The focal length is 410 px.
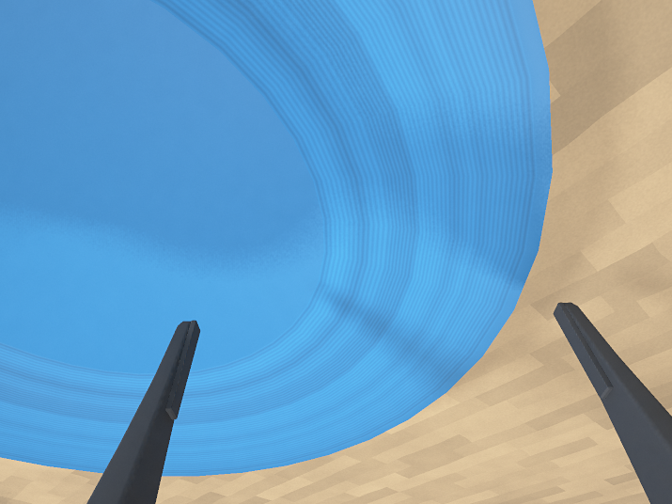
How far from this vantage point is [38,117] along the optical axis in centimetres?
10.1

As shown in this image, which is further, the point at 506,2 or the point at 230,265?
the point at 230,265

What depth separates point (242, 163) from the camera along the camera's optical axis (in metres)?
0.11

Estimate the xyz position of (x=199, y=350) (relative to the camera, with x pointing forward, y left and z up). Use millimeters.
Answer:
(164, 54, -39)

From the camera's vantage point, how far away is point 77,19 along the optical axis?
87 mm

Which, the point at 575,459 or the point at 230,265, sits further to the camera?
the point at 575,459

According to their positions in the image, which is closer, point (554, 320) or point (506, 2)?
point (506, 2)

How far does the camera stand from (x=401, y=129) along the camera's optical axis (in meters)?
0.09

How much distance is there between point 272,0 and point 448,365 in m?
0.12

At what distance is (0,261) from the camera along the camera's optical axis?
0.436 ft

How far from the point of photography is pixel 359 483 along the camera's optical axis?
0.862ft

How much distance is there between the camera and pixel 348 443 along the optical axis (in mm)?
172

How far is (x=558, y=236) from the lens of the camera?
0.13 m

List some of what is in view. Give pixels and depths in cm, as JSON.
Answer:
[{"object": "plate", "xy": [257, 215], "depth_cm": 12.1}]

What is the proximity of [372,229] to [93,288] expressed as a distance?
3.83 inches

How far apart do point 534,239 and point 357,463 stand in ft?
0.64

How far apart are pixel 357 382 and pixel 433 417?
0.235 ft

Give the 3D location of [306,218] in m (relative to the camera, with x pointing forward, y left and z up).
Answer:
(0.121, 0.009, 0.010)
